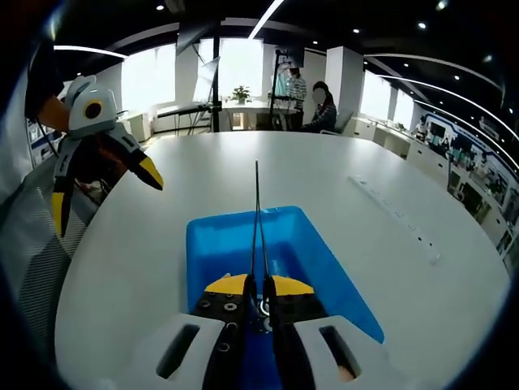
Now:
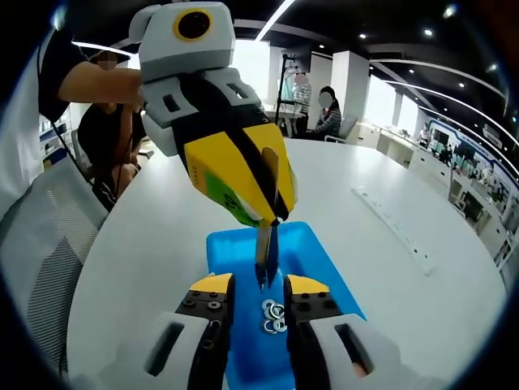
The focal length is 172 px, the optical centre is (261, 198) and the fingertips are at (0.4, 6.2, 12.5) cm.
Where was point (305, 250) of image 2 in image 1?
[299, 237]
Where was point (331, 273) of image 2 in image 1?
[329, 262]
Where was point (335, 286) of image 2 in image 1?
[333, 276]
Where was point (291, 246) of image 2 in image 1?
[284, 233]
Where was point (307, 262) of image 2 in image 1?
[302, 250]
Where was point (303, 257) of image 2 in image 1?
[298, 245]
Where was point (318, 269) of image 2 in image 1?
[314, 258]
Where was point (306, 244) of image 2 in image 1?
[300, 230]
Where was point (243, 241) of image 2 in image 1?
[228, 227]
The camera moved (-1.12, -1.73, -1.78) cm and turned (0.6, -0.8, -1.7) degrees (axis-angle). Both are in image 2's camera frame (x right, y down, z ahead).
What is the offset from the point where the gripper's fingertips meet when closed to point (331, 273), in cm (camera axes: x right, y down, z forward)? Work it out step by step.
Match in image 1: (329, 262)
Lens distortion: too large to triangulate
Estimated depth ~ 15.3 cm
Right of the camera ~ 7.2 cm
Down from the camera ~ 7.6 cm
From the fingertips = (right, down, depth) - fingertips = (7.2, 7.6, 15.3) - (0.4, 6.2, 12.5) = (6.8, 1.4, 2.8) cm
Between the fingers? no
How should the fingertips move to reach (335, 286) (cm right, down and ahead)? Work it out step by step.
Match in image 1: (333, 276)
Lens distortion: too large to triangulate
Estimated depth ~ 14.4 cm
Right of the camera ~ 7.4 cm
Down from the camera ~ 8.7 cm
From the fingertips = (right, down, depth) - fingertips = (7.4, 8.7, 14.4) - (0.4, 6.2, 12.5) = (7.0, 2.5, 1.9) cm
Between the fingers? no
